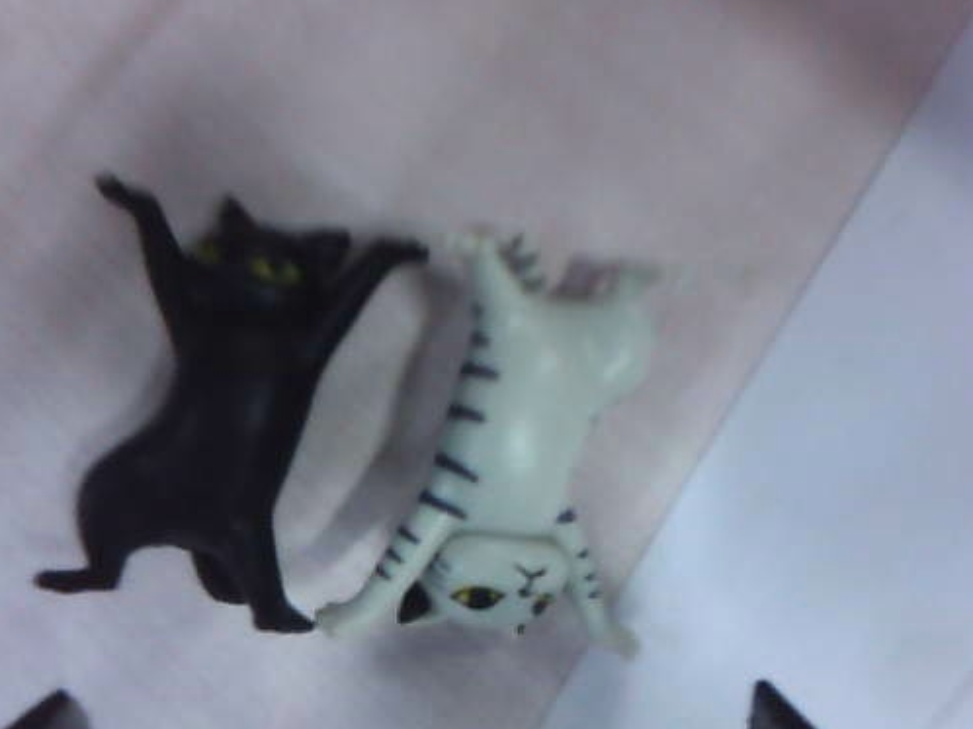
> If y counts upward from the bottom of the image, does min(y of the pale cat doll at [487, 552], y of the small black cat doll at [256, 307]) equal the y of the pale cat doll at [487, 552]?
yes
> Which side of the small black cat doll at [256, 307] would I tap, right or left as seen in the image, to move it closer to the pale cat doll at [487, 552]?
left
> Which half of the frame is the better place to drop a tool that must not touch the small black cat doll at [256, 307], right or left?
right
